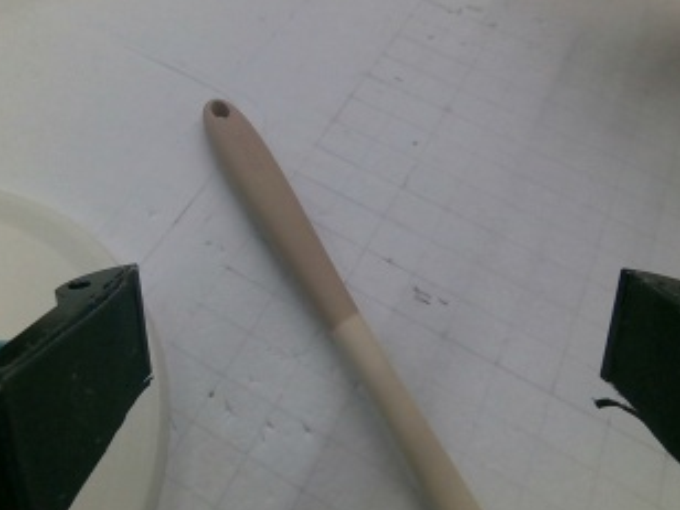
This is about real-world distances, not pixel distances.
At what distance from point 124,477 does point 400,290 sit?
12.6 cm

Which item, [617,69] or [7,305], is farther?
[617,69]

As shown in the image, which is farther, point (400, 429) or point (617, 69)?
point (617, 69)

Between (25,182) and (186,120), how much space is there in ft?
0.259

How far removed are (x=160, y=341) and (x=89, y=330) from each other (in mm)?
122

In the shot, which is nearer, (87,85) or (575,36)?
(87,85)

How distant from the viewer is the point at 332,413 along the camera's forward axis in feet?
0.598

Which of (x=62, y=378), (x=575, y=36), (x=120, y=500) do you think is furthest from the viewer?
(x=575, y=36)

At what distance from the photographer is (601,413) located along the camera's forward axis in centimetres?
19.3

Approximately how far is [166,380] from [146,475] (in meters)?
0.034

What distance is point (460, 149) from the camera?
9.79 inches

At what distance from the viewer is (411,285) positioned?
0.210m

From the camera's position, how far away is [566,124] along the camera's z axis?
0.264 m

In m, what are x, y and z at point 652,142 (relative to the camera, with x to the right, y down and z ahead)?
(0.170, -0.061, 0.264)

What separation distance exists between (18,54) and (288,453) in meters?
0.246

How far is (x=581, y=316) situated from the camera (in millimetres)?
212

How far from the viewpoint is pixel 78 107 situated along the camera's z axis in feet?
0.774

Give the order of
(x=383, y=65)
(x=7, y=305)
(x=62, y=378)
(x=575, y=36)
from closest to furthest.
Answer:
1. (x=62, y=378)
2. (x=7, y=305)
3. (x=383, y=65)
4. (x=575, y=36)

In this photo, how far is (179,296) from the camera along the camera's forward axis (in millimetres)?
197

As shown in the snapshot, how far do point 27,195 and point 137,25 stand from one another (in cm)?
12.0

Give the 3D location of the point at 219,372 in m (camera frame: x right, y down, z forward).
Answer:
(-0.047, 0.046, 0.185)

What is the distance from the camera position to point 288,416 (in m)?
0.180

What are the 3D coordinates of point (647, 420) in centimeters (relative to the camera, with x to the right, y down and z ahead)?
(5.5, 3.0, 8.7)
